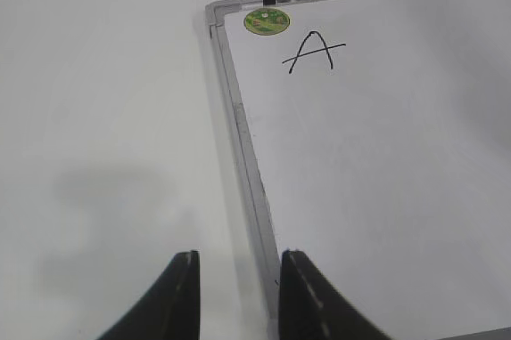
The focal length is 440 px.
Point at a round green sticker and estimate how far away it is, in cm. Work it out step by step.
Pixel: (266, 21)
Opposite edges: (244, 21), (289, 21)
Size in the image = 289 - 244 = 45 px
Physical size ≈ 5.4 cm
Depth = focal length × physical size / size in the image = 440 × 5.4 / 45 = 52.8 cm
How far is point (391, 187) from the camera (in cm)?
37.7
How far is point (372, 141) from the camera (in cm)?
41.0
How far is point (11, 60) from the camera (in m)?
0.52
